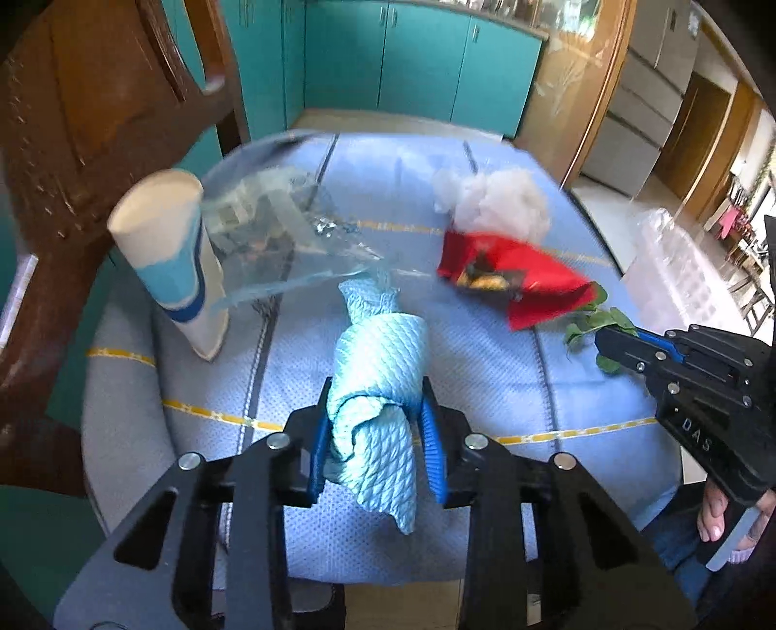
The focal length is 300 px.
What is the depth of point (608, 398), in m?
0.146
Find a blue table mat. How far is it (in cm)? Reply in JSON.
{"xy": [485, 369], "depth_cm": 15.9}
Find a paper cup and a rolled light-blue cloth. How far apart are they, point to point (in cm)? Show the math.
Paper cup: at (170, 257), depth ≈ 11.1 cm
Rolled light-blue cloth: at (376, 369), depth ≈ 10.0 cm
Gap in the image plane ≈ 10.4 cm
Depth gap = 11.1 - 10.0 = 1.1 cm
Straight-line distance = √(gap in the image plane² + depth gap²) = √(10.4² + 1.1²) = 10.5 cm
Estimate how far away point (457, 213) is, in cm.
17.8
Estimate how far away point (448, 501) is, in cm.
6.3
